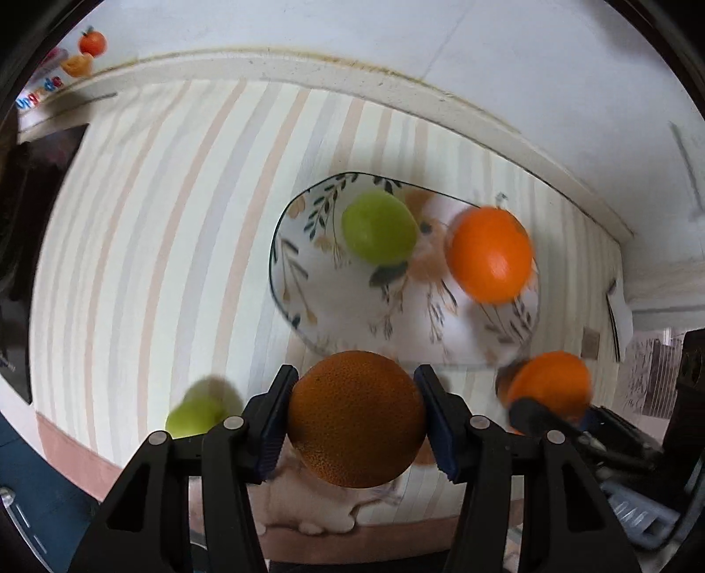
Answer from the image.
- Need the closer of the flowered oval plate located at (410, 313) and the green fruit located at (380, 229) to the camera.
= green fruit
